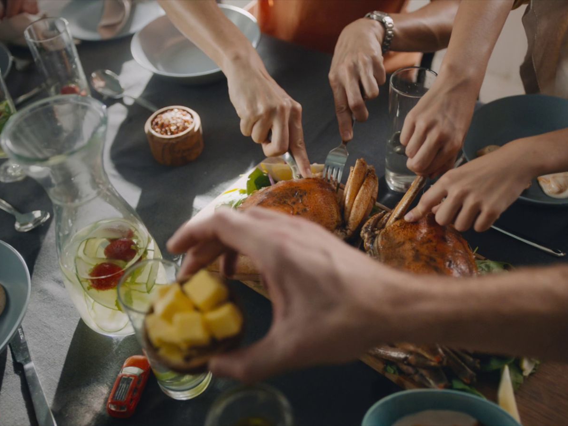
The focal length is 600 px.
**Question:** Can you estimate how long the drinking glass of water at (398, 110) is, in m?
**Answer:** 0.151

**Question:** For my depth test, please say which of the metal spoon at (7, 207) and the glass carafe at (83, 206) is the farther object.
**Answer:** metal spoon

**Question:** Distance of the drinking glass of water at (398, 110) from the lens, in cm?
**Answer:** 72.0

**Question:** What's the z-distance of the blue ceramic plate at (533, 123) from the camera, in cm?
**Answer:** 80.6

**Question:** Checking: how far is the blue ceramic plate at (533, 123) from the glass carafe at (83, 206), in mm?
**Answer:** 584

